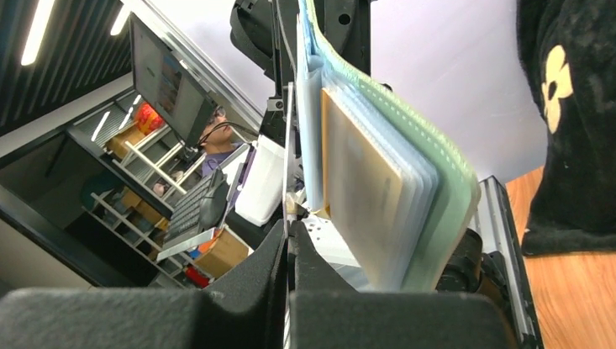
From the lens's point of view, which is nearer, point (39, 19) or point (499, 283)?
point (499, 283)

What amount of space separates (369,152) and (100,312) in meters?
0.100

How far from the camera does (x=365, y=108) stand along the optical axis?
0.127 meters

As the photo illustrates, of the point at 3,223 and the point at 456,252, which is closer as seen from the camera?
the point at 456,252

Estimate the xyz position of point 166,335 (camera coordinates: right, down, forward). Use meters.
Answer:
(-0.012, 0.014, 0.031)

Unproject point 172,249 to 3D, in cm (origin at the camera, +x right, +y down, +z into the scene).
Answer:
(-30.6, 16.9, 81.0)

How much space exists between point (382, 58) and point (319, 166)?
21.47 inches

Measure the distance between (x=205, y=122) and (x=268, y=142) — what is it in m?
0.329

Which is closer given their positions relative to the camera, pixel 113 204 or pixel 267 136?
pixel 267 136

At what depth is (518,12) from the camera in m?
0.553

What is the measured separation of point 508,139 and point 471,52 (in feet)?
0.604

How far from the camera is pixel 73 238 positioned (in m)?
3.949

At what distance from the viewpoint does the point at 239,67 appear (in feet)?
2.473

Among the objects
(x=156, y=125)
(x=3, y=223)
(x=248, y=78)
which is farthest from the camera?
(x=156, y=125)

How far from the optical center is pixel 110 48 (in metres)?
4.162

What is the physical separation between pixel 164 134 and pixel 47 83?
52.05 inches

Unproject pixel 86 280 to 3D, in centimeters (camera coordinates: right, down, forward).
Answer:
(-229.4, 109.4, 366.8)

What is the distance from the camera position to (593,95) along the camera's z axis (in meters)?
0.419

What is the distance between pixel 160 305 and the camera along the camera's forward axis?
33 millimetres

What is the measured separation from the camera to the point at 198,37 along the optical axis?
745mm

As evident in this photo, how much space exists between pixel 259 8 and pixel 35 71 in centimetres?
397.9

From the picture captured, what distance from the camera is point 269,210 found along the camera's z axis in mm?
511

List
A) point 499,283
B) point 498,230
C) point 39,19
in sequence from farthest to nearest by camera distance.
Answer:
1. point 39,19
2. point 498,230
3. point 499,283
